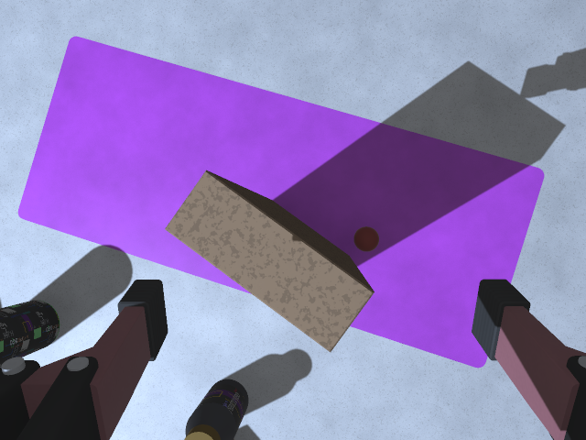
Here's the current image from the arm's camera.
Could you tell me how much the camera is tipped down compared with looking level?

Approximately 85 degrees.

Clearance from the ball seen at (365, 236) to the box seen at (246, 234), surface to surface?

Approximately 1 cm.

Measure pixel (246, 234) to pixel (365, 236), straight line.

Approximately 23 cm.

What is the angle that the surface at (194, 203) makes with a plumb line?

Approximately 90 degrees.

